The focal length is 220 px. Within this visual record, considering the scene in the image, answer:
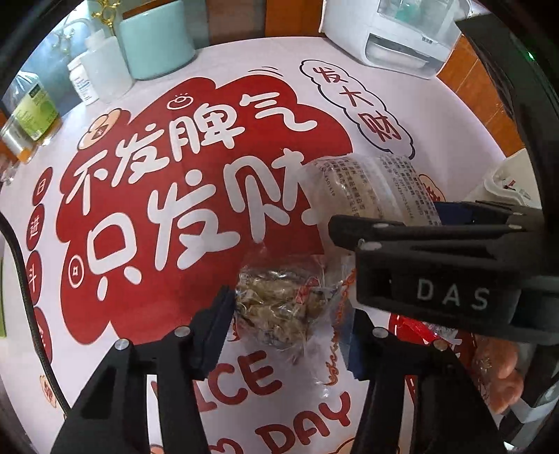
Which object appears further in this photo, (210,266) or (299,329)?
(210,266)

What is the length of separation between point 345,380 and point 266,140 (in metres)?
0.201

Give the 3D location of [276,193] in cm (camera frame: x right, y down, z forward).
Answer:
(-0.1, -3.3, 16.0)

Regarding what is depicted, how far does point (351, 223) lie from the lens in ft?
0.334

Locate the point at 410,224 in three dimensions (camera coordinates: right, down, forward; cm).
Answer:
(7.7, -0.7, 10.8)

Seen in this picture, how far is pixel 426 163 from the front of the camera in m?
0.190

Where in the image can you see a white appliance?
(395, 38)

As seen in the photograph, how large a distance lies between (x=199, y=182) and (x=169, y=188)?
2.6cm

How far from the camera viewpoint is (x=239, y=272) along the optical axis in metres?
0.135

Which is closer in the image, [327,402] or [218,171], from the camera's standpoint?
[327,402]

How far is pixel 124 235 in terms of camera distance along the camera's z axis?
140 mm

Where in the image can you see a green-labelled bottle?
(31, 112)

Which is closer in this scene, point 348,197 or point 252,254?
point 348,197

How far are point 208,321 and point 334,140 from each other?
18.3 cm

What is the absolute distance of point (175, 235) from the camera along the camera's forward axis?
14.3 cm

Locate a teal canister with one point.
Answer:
[157, 42]

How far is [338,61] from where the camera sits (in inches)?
10.08

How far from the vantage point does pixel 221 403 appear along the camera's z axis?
107 mm

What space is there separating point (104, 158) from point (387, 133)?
1.025 ft

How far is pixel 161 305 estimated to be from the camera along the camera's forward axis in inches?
4.96
